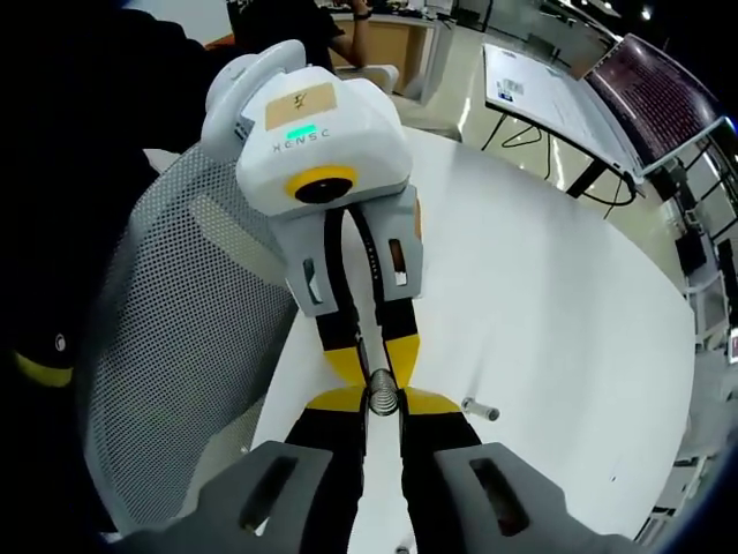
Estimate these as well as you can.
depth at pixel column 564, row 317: 25.4 cm
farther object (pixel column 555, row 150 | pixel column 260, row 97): Pixel column 555, row 150
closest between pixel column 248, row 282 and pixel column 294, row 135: Pixel column 294, row 135
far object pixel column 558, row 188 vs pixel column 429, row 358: Pixel column 558, row 188
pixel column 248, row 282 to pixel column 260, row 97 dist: 17.3 cm
